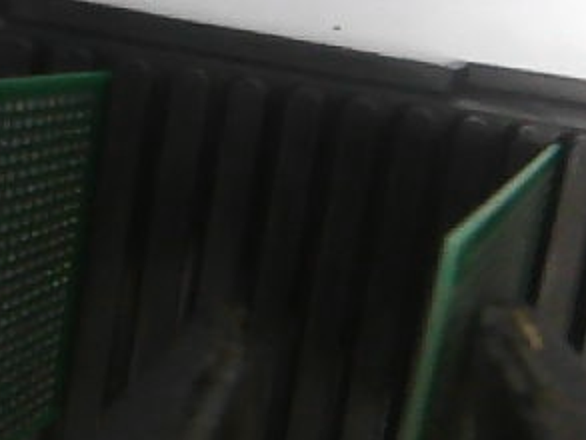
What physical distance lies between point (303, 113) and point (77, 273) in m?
0.046

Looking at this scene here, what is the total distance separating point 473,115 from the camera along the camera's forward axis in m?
0.160

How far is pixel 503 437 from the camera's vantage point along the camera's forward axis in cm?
10.5

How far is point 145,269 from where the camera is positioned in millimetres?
167

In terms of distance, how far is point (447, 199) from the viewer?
16.2 centimetres

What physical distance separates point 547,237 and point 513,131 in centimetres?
1.9

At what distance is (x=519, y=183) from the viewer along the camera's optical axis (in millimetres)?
123

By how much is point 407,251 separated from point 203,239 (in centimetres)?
3.4

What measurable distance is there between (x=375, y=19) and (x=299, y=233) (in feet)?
0.170

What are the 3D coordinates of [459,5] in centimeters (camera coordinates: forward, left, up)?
(19.0, -3.3, 4.2)

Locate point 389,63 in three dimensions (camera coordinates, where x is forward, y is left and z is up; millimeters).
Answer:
(178, -18, 29)

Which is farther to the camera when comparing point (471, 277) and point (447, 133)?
point (447, 133)

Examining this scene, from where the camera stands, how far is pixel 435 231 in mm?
164

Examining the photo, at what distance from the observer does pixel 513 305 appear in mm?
121

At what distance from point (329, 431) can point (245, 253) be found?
35mm

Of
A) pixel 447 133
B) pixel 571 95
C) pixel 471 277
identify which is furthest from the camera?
pixel 571 95

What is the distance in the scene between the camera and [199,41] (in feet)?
0.573

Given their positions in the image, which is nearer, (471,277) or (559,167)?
(471,277)

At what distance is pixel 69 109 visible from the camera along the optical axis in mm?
153

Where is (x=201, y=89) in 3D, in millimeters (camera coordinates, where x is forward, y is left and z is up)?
(160, 15, 21)

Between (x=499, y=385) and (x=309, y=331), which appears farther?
(x=309, y=331)

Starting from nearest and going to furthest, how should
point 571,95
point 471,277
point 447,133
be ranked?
1. point 471,277
2. point 447,133
3. point 571,95

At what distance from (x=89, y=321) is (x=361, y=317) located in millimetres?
46
